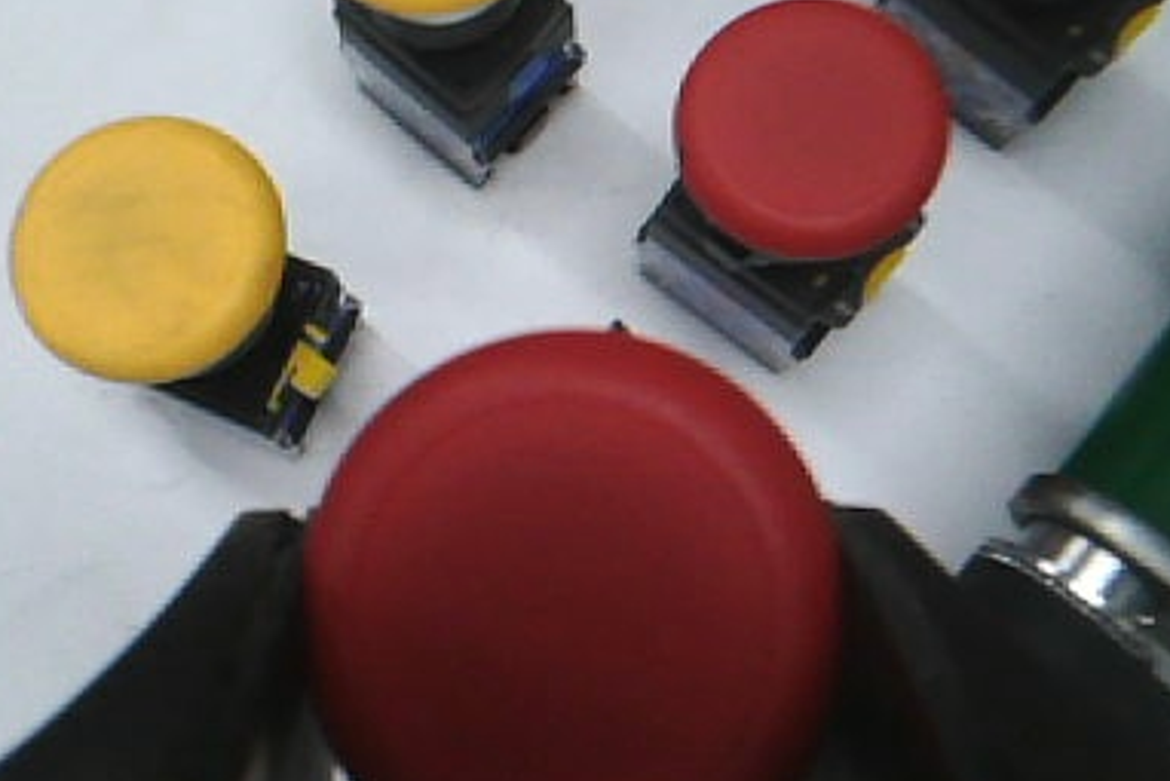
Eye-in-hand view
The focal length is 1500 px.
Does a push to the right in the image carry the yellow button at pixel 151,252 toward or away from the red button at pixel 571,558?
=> Toward
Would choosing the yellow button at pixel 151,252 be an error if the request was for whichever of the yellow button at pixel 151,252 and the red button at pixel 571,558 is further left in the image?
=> No
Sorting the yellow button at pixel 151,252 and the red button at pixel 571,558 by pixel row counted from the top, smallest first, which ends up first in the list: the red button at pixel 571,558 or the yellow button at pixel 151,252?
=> The yellow button
